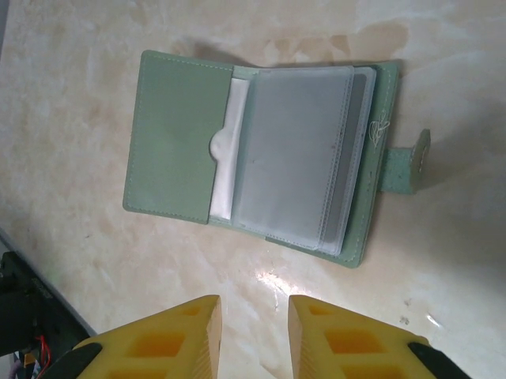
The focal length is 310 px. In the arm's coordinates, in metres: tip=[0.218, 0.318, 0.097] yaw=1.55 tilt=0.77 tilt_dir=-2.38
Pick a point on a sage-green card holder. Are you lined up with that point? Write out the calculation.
Sage-green card holder: at (269, 153)
Going straight down, the gripper lands at: (343, 269)
Offset right in the image ~ -0.041 m
Offset up in the image ~ 0.064 m
Image right, in the arm's axes = (cos(yaw), sin(yaw)) = (cos(1.55), sin(1.55)) = (0.021, 1.000)
Image up, in the arm's axes = (-sin(yaw), cos(yaw)) = (-1.000, 0.021)
Move = offset right * image right + offset up * image up = -0.041 * (0.021, 1.000) + 0.064 * (-1.000, 0.021) = (-0.065, -0.040) m
New position = tip + move = (0.218, 0.318) + (-0.065, -0.040) = (0.153, 0.278) m
Distance to move = sqrt((-0.065)**2 + (-0.040)**2) = 0.076 m
Lined up (within 0.02 m)? 0.076 >= 0.02, so no
